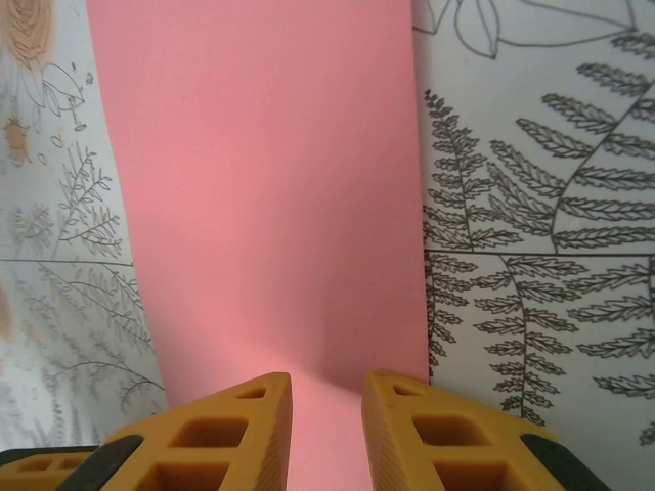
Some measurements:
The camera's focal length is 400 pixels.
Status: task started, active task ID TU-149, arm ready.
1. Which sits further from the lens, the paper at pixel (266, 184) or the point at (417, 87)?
the paper at pixel (266, 184)
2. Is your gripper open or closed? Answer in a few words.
It's partly open.
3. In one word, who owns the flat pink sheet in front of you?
Unknown
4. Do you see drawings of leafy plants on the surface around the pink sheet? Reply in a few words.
Yes, there are.
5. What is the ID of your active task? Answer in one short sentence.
The active task ID is TU-149.
